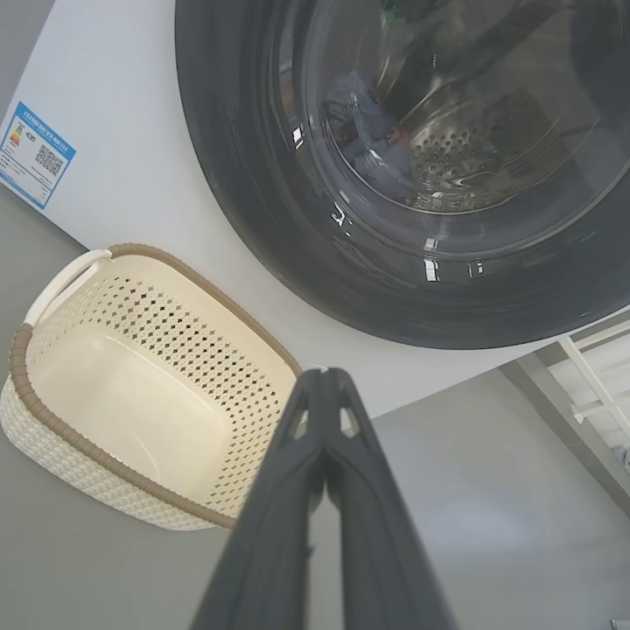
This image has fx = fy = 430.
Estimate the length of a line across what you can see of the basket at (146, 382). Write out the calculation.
Real size ≈ 23.4 cm
Edge pixels: (92, 496), (198, 275)
Size in pixels = √((198 - 92)² + (496 - 275)²) = 245 px
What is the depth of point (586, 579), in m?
1.242
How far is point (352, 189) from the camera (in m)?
0.424
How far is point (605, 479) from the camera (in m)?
1.779
